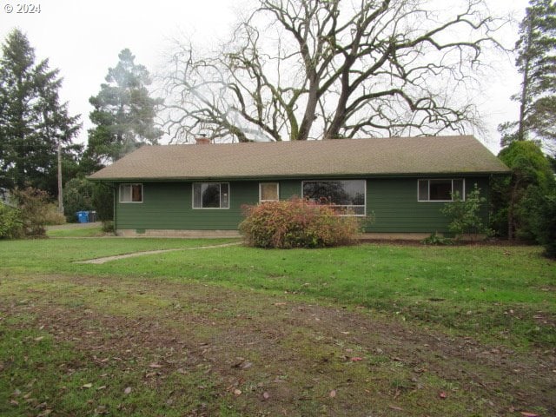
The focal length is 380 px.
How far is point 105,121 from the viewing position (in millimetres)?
41750

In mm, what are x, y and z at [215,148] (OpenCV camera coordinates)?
(-3327, -3187, 20312)

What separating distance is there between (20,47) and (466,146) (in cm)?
4551

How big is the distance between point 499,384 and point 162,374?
3069 millimetres

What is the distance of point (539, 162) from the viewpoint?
574 inches

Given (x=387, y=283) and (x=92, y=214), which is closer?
(x=387, y=283)

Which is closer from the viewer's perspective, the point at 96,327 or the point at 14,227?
the point at 96,327

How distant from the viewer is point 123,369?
11.9 feet

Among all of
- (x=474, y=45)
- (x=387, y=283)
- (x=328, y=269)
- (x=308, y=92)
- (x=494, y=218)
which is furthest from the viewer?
(x=308, y=92)

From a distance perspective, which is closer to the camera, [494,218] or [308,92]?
[494,218]

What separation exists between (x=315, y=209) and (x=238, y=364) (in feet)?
29.5

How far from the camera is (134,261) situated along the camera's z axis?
31.7 feet

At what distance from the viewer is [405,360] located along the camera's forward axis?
3830mm

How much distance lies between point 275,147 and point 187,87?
13.5 metres

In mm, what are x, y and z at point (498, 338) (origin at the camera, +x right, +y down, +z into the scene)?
(2640, 1557, 4547)

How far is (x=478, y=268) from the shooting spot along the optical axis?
812 cm

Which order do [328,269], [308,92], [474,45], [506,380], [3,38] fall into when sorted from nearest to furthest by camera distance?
1. [506,380]
2. [328,269]
3. [474,45]
4. [308,92]
5. [3,38]

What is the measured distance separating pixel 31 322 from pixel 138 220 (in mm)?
13662

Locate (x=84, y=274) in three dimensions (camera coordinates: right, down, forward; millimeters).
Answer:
(-4165, 1413, 8172)

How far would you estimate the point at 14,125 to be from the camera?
1567 inches

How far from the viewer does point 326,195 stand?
16.2 metres

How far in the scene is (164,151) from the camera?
68.0 ft

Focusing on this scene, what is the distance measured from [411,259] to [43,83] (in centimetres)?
4616
